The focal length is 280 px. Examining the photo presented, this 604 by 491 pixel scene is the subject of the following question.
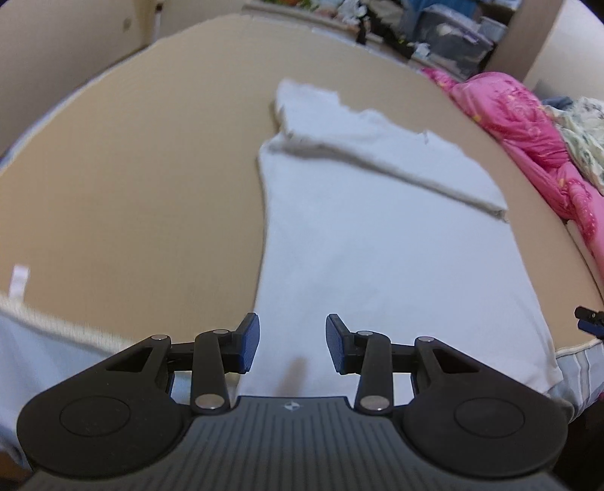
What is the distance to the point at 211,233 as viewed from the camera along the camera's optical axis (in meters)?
0.24

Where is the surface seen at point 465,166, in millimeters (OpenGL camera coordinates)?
(345, 173, -469)

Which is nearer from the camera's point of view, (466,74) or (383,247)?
(383,247)

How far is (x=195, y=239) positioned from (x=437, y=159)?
0.43 m

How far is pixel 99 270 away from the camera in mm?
186

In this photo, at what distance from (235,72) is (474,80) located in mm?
1233

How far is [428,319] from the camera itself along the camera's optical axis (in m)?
0.24

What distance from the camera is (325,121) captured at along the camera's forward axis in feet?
1.27

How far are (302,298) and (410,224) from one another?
0.17 m

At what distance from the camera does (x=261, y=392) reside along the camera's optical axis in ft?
0.56

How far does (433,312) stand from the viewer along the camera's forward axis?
24.5cm

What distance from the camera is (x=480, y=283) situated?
11.56 inches

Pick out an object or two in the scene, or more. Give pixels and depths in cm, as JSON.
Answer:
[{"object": "tan cardboard sheet", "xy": [132, 181], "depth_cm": 24.9}, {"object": "white T-shirt", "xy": [377, 246], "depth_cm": 27.4}]

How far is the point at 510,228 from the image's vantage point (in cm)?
41.6

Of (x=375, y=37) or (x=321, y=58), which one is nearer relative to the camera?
(x=321, y=58)

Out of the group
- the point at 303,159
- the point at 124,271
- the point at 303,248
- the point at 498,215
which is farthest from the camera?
the point at 498,215

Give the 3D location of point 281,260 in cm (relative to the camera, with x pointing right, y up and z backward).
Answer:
(-0.9, -0.6, -23.5)

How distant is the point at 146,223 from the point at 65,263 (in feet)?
0.27
